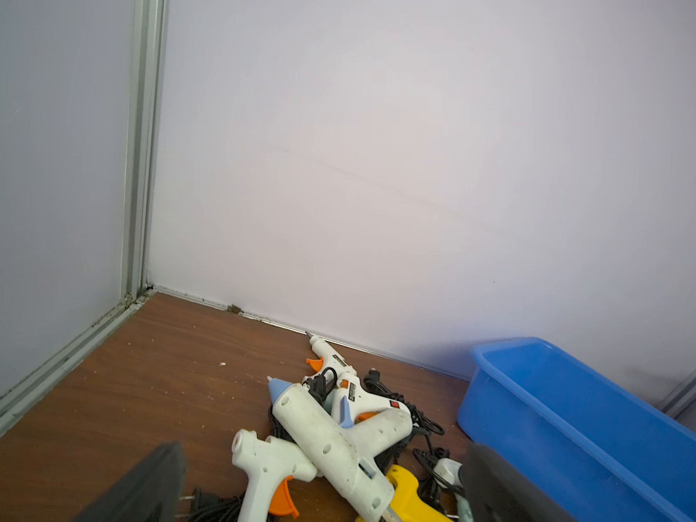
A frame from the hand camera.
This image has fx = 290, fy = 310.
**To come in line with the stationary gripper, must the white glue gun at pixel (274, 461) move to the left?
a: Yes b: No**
b

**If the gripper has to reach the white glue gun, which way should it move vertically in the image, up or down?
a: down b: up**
a

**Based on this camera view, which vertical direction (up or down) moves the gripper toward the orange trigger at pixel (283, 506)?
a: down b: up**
a

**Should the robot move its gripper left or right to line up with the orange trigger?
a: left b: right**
a

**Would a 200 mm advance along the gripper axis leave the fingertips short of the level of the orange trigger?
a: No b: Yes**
a

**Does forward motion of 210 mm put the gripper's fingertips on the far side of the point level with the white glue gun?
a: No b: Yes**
b

